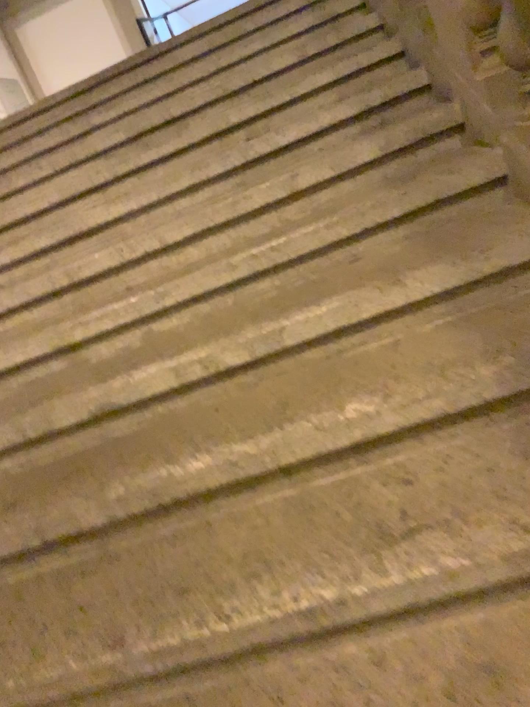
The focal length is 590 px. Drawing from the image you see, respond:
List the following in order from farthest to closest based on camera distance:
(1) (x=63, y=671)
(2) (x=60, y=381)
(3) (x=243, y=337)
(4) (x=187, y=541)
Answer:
(2) (x=60, y=381) → (3) (x=243, y=337) → (4) (x=187, y=541) → (1) (x=63, y=671)

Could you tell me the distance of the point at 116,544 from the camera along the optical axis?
146 cm

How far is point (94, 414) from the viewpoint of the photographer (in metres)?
1.74

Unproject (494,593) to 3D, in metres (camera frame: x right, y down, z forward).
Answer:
(0.42, 0.45, 1.08)

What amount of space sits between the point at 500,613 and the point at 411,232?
42.6 inches

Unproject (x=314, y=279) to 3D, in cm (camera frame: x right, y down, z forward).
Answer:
(15, -20, 177)

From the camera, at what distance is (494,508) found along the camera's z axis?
1079mm

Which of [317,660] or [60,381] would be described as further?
[60,381]

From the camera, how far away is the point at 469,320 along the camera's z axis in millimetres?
1470

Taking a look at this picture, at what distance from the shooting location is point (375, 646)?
108cm

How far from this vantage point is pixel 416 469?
1266 millimetres

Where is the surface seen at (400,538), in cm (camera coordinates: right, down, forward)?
(26, 36, 110)

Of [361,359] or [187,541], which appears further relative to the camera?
[361,359]

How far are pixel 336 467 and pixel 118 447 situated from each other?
61 cm

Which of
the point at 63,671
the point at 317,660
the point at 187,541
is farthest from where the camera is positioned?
the point at 187,541

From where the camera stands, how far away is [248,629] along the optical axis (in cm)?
111

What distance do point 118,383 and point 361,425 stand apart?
0.79 m

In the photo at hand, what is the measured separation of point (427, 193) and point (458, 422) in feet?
2.59

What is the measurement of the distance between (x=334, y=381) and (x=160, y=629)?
0.68 meters

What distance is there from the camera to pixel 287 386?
5.02ft

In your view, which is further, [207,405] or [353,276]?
[353,276]

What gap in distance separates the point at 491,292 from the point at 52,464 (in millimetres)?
1279

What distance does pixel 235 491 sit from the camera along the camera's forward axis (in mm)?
1444
